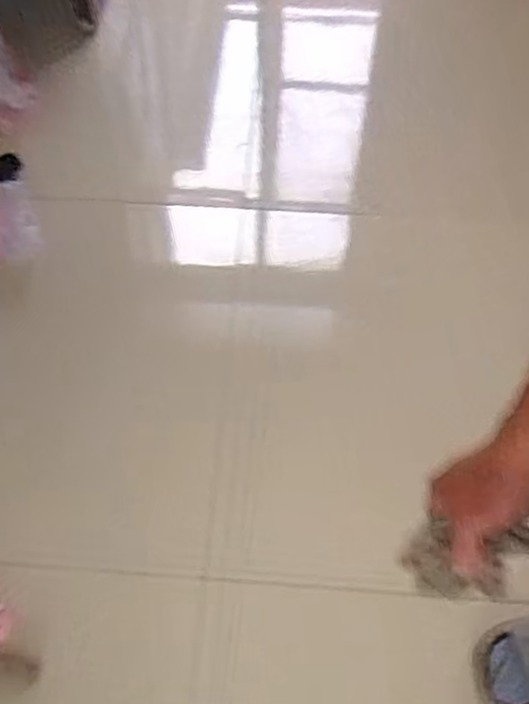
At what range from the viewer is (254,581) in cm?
98.8

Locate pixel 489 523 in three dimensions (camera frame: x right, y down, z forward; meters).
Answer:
(0.180, 0.137, 0.563)

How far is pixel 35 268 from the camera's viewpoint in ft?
4.938

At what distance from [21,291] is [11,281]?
0.032m

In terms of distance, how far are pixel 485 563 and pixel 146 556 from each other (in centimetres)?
57.8

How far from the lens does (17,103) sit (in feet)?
5.145

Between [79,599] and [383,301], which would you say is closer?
[79,599]

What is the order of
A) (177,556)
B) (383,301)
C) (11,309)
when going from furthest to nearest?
(383,301) → (11,309) → (177,556)

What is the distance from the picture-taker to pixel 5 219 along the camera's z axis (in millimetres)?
1444

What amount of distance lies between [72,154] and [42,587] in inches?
42.30

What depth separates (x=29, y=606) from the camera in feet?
3.029

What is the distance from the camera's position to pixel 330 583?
100.5 cm

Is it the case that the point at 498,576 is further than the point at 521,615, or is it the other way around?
the point at 521,615

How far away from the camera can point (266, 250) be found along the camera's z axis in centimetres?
232.2

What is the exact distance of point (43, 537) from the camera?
1.056 m

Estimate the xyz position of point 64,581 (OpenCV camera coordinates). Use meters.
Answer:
(-0.285, 0.327, 0.967)

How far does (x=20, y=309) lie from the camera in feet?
4.856

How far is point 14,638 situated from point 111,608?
0.133m

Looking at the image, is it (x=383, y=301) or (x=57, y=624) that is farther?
(x=383, y=301)

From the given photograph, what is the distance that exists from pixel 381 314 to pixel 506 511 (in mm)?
1493

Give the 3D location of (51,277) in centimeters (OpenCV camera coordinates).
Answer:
(-46.7, -16.3, 153.9)

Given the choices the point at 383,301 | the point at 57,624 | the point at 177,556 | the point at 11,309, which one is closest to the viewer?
the point at 57,624

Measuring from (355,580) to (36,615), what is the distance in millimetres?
455
